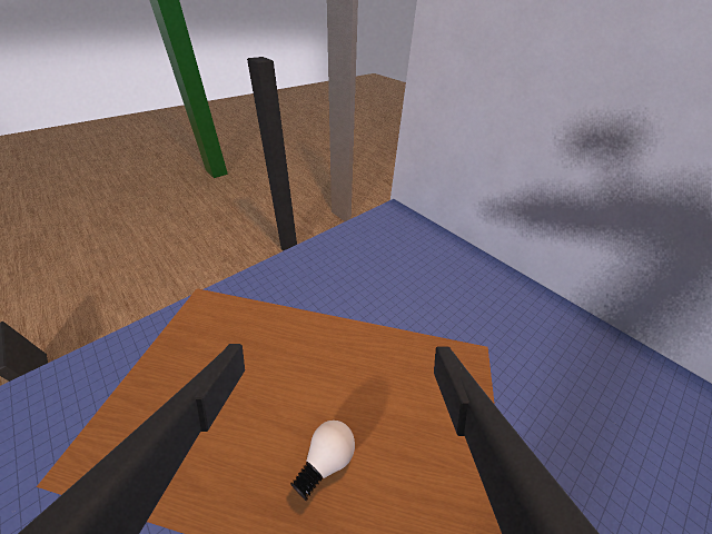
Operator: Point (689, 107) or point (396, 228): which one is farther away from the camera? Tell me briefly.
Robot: That's point (396, 228).
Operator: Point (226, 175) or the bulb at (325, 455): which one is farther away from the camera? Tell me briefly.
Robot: That's point (226, 175).
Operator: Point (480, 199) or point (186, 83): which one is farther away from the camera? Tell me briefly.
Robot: That's point (186, 83).
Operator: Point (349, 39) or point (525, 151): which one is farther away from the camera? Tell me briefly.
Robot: That's point (349, 39).
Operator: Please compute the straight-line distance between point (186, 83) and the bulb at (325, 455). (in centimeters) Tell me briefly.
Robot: About 251.4 centimeters, straight-line.
